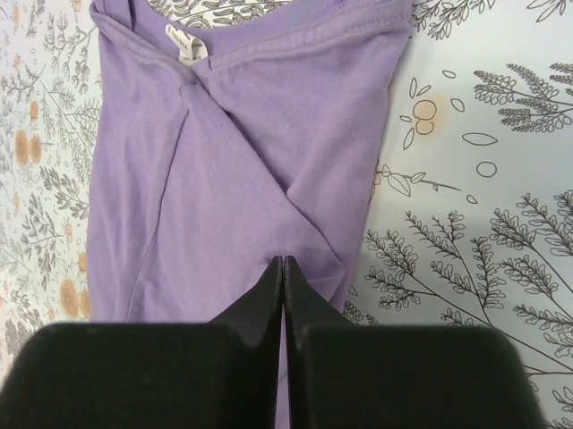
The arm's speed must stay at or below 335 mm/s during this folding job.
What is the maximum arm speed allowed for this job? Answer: 335 mm/s
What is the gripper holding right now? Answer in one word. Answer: Nothing
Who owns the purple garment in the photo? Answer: Can't tell from the photo.
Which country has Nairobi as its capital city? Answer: Nairobi is the capital of Kenya.
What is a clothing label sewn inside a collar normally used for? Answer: It shows details such as the brand, size or care instructions.
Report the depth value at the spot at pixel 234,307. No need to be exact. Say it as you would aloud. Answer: four inches
